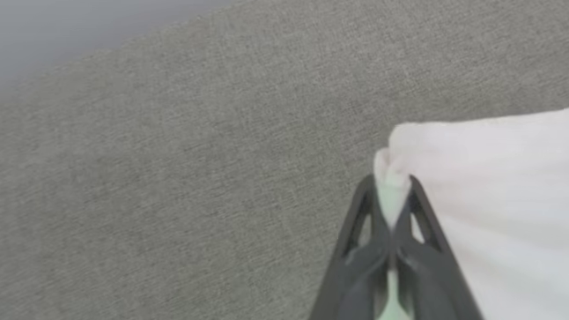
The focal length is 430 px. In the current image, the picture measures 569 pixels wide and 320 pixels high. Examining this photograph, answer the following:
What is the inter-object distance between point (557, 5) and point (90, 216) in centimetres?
28.2

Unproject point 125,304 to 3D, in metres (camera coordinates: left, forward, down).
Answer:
(0.073, 0.234, 0.067)

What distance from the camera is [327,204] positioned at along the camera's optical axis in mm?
220

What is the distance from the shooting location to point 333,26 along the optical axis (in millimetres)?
249

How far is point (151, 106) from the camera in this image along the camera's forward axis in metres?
0.261

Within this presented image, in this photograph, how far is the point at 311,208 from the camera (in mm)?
222

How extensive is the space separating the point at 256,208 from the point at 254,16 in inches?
4.52

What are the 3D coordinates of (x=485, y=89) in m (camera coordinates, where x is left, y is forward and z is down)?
(-0.107, 0.216, -0.038)

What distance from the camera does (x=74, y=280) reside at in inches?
9.60

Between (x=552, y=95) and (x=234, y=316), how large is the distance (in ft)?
0.637

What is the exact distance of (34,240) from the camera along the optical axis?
0.256m

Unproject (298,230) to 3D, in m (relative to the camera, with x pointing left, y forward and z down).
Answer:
(-0.007, 0.221, 0.034)

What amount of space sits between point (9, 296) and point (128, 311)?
6.4 cm

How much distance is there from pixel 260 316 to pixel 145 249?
67 mm

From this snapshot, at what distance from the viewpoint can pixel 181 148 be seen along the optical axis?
249mm

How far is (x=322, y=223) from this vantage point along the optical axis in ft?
0.717

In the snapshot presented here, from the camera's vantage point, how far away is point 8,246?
0.850 feet

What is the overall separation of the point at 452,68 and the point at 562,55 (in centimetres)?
6.3
